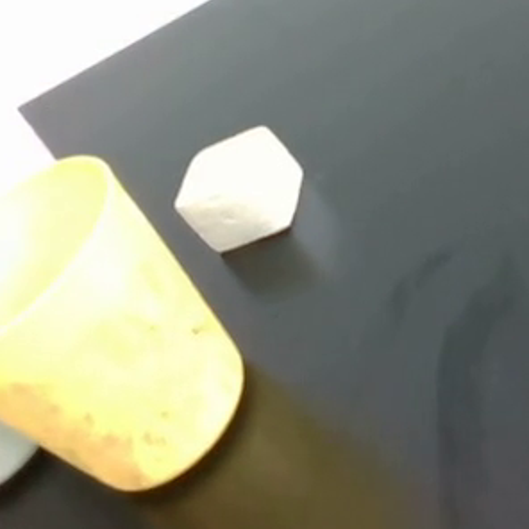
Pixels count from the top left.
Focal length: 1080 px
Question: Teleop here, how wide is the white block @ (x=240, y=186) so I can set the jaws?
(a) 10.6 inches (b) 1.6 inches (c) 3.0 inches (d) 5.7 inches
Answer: b

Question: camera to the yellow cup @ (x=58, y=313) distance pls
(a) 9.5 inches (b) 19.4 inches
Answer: a

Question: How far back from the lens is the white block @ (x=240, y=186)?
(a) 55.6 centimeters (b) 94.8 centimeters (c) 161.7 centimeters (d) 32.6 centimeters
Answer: d

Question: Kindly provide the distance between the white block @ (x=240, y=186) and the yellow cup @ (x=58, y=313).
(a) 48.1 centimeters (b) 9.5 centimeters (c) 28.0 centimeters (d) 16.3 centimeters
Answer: b

